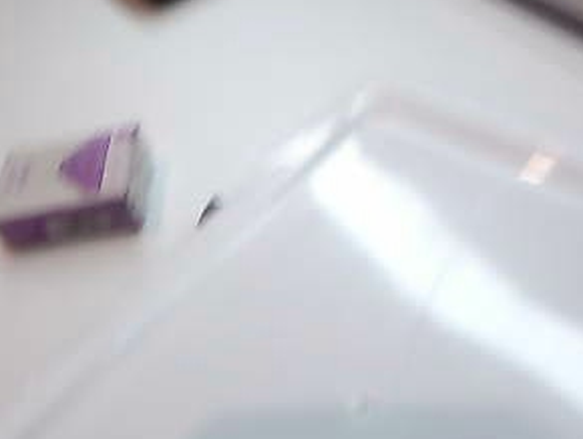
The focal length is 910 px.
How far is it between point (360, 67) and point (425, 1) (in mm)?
67

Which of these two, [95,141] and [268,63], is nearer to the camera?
[95,141]

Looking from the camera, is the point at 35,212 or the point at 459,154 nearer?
the point at 459,154

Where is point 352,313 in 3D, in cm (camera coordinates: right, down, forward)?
(1.3, 2.0, 19.8)

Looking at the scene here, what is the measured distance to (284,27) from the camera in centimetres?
55.9

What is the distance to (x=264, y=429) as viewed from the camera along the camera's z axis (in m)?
0.184

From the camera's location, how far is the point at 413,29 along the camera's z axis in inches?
20.70

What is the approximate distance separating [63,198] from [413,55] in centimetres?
20.6

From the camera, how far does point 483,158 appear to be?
218 millimetres

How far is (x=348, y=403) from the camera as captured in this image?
0.601 ft

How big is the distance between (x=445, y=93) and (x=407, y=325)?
0.307m

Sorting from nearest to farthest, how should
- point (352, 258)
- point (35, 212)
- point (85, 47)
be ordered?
1. point (352, 258)
2. point (35, 212)
3. point (85, 47)

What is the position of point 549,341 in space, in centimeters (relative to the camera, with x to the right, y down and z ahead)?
(5.1, 2.4, 18.2)

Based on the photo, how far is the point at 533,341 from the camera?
0.183 metres

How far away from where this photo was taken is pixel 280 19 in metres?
0.564

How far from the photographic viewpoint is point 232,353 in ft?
0.650

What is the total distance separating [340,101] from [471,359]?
32.7 centimetres

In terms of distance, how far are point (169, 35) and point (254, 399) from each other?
0.428 m

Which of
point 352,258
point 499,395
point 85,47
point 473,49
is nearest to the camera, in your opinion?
point 499,395

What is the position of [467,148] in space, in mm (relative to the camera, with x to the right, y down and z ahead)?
(43, -17, 222)

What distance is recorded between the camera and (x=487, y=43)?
1.647ft

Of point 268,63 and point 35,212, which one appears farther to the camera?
point 268,63

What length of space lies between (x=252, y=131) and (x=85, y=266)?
11.6 cm
